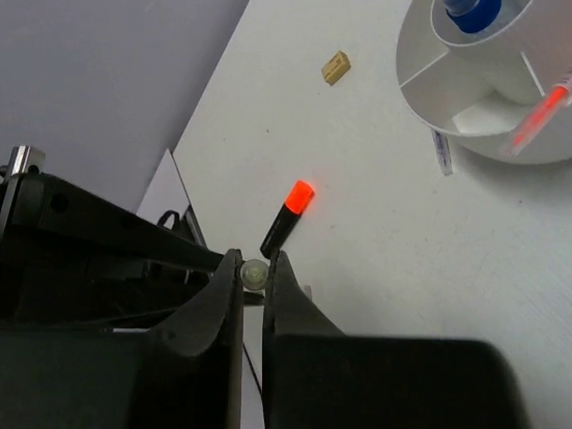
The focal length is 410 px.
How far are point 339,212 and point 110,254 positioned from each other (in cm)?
28.7

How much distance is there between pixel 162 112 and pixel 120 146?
4.34 inches

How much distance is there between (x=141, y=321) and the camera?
0.186 meters

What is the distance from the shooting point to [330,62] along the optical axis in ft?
1.561

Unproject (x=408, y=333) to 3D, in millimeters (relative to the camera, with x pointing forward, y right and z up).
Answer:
(348, 105, -101)

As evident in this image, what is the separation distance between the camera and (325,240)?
44.5cm

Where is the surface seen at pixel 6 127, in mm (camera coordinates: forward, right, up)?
(700, -494, 153)

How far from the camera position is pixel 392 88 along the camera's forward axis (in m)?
0.412

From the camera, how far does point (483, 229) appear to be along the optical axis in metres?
0.316

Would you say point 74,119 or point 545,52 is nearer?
point 545,52

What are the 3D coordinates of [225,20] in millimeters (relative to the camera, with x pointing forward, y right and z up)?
(734, -111, 355)

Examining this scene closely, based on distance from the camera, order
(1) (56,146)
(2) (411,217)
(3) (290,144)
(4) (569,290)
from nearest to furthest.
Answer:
(4) (569,290), (2) (411,217), (3) (290,144), (1) (56,146)

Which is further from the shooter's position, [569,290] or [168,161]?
[168,161]

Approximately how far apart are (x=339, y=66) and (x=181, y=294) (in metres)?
0.355

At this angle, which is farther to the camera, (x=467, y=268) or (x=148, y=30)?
(x=148, y=30)

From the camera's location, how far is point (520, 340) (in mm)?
281

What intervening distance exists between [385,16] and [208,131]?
0.378 m

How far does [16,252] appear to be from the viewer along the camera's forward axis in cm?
15.4

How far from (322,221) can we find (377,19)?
231mm

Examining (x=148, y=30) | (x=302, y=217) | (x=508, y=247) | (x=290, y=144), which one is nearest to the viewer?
(x=508, y=247)

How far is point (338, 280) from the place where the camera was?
0.420 meters

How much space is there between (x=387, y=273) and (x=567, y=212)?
0.496ft

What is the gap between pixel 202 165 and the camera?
71.1 centimetres
